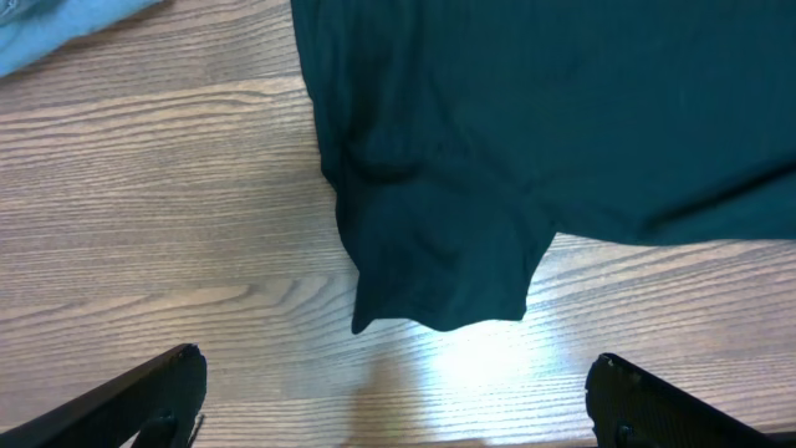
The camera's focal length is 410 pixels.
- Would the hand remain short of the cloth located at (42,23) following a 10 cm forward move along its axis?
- Yes.
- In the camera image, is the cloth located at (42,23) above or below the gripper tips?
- The cloth located at (42,23) appears above the gripper tips in the camera image.
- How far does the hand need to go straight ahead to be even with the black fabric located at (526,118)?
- About 0.233 m.
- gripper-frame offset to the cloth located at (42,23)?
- Go 0.222 m to the left, 0.075 m up and 0.208 m forward.
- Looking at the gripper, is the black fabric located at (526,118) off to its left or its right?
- Right for the black fabric located at (526,118).
